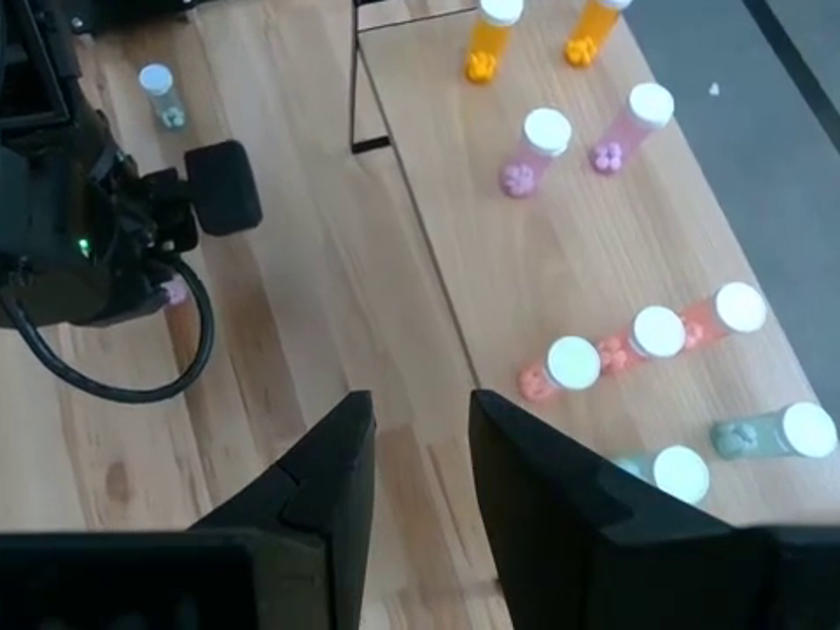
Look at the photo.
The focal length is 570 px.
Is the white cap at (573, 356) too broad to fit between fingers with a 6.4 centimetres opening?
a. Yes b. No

b.

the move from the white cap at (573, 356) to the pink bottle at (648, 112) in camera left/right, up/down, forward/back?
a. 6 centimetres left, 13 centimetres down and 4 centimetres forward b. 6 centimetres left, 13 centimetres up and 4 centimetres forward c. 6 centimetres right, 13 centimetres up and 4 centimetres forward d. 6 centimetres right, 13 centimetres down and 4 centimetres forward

c.

